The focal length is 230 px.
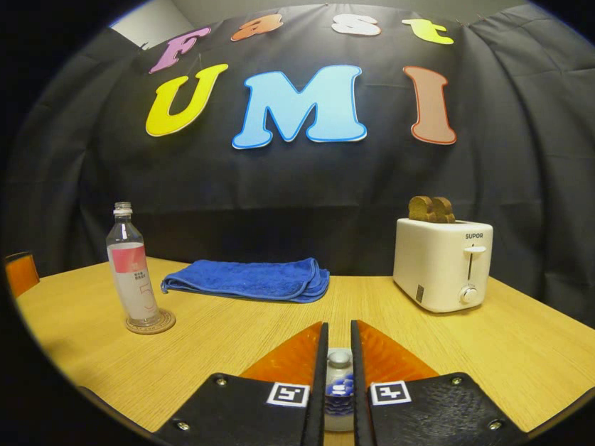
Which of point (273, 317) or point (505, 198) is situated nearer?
point (273, 317)

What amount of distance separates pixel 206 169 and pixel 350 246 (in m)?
0.441

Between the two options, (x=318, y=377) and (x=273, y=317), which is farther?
(x=273, y=317)

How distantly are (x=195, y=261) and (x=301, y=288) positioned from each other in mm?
318

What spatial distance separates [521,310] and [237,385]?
43.3cm

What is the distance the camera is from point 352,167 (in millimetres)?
516

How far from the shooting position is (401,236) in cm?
42.6

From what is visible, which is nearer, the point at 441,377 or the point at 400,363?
the point at 441,377

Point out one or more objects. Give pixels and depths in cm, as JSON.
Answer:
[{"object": "teapot lid", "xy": [339, 363], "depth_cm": 9.1}]

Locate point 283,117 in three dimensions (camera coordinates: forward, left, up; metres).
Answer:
(0.533, 0.045, 0.308)

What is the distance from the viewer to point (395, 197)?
0.510 m

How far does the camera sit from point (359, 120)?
1.670 feet

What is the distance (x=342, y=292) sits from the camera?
1.419 ft

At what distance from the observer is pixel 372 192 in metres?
0.515

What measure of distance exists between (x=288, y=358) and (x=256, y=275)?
1.278 ft

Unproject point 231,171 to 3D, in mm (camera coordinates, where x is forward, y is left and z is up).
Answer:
(558, 174, 148)

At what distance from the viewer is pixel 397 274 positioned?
435mm

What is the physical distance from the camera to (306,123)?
1.726ft
